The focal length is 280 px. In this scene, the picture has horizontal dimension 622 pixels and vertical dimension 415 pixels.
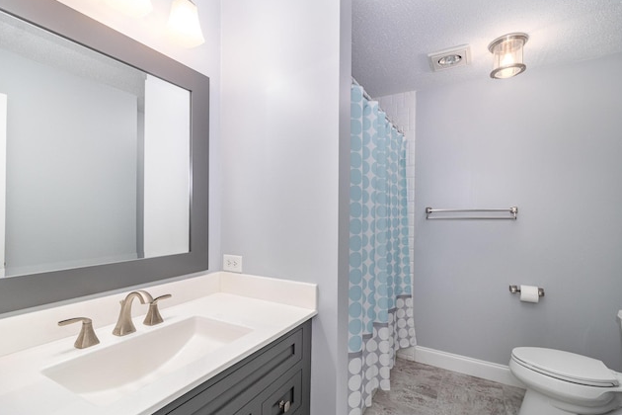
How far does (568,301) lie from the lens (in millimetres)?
1887

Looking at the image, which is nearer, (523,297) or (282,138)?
(282,138)

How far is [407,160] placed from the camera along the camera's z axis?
7.92 feet

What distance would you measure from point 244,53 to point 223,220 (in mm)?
844

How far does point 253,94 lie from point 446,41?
4.09 feet

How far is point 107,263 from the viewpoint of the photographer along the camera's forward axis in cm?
102

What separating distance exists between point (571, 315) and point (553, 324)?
0.12m

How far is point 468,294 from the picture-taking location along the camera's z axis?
218cm

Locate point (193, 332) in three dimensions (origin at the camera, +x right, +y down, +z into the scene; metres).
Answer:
(-0.46, 0.49, 1.09)

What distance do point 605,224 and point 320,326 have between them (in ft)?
6.58

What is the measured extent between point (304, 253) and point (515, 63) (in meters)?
1.65

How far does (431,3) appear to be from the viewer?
55.5 inches

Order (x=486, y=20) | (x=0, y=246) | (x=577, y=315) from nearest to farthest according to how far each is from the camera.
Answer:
(x=0, y=246) < (x=486, y=20) < (x=577, y=315)

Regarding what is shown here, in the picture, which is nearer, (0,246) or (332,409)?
(0,246)

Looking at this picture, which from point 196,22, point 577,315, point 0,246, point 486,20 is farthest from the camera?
point 577,315

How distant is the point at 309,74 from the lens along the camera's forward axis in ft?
3.99

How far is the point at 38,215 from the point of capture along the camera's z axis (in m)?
0.89

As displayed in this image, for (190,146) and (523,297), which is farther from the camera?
(523,297)

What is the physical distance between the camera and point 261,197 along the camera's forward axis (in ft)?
4.39

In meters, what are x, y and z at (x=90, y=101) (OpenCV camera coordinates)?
(-0.80, -0.39, 1.02)

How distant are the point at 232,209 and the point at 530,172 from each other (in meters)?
2.07

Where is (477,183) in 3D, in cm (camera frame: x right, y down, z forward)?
(129, -19, 216)

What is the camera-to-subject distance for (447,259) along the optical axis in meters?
2.26
